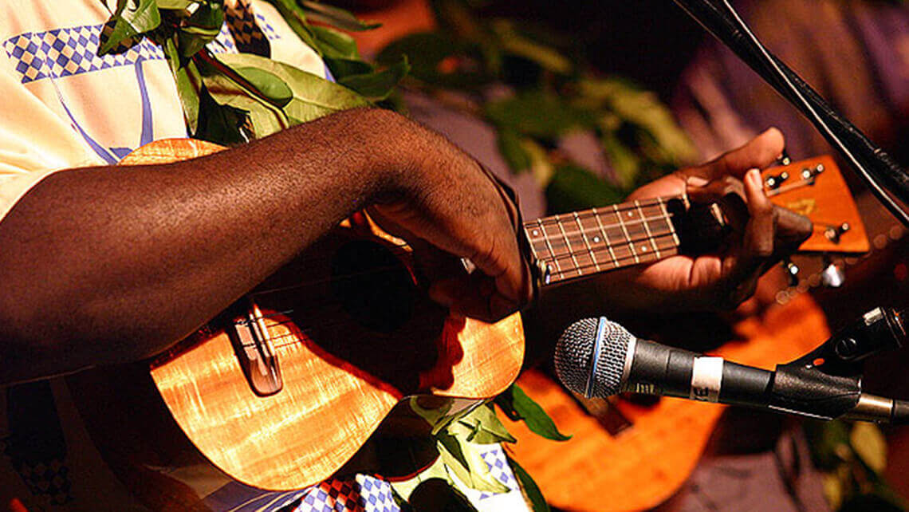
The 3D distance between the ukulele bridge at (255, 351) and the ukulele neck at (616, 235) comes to 0.347 metres.
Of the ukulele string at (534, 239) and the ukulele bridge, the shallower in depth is the ukulele bridge.
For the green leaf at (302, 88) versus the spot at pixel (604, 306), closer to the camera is the green leaf at (302, 88).
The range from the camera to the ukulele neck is 0.936 metres.
